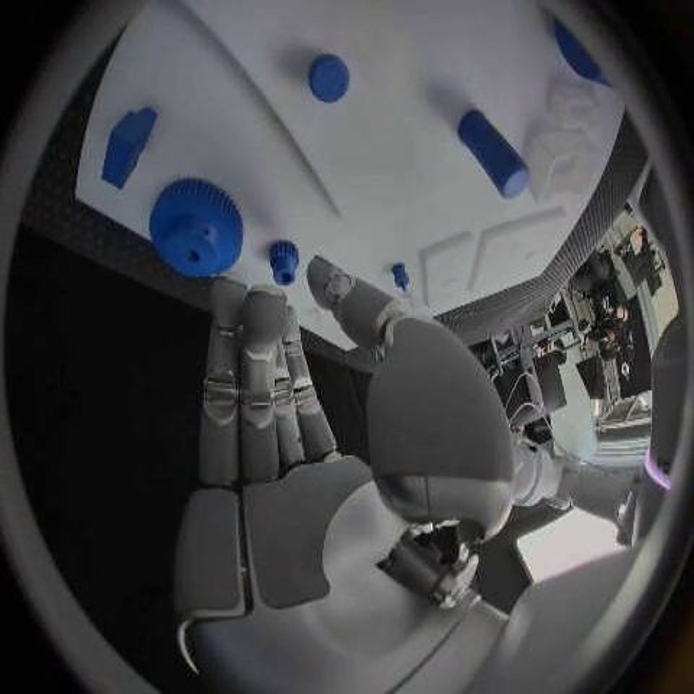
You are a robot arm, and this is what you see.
Is distance camera to the surface at 495,324 smaller than 200 mm?
No.
distance from camera to the surface at 477,168?
About 86 mm.
Hey, which is nearer the camera, the surface at 496,328 or the blue gear at 195,223? If something is missing from the image, reply "None".
The blue gear at 195,223.
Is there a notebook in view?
No.
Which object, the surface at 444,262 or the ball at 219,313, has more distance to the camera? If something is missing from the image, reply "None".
None
Locate a small blue peg and estimate the distance from the camera (millimetres). If something is missing from the image, reply "None".
285,260, 123 mm
